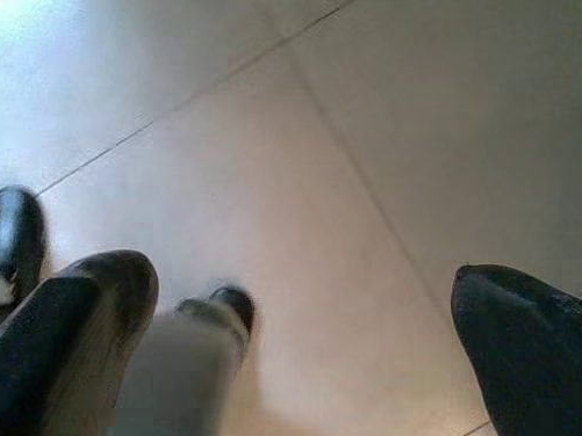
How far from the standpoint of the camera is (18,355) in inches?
2.25

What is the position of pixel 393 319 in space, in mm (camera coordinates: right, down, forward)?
(133, 133, 618)

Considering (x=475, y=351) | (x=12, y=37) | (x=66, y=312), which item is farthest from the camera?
(x=12, y=37)

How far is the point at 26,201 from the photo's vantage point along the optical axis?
0.598 meters

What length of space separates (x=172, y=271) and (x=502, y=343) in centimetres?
56.7

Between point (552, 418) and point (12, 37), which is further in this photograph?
point (12, 37)

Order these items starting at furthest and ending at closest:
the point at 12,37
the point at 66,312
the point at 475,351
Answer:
the point at 12,37 > the point at 475,351 > the point at 66,312

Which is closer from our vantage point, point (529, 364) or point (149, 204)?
point (529, 364)

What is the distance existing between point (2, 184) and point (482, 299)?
0.667 meters

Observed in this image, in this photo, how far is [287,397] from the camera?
0.619m

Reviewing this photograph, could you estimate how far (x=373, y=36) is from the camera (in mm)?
603

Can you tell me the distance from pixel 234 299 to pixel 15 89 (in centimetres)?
39.6

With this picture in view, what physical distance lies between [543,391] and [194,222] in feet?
1.852

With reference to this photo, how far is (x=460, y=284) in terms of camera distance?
9.7 centimetres

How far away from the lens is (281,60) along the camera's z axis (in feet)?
1.980

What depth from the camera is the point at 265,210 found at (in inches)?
24.09

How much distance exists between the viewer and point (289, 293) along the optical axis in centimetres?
61.6

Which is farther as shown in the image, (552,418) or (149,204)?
(149,204)

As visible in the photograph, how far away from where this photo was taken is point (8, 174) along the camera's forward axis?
1.984 ft

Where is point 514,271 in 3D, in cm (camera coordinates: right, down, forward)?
(4.1, 1.0, 8.8)

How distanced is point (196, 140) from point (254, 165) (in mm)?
81

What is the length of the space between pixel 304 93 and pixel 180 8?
0.190 meters

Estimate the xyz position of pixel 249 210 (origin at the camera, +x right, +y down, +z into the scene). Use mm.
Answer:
(-55, -9, 611)
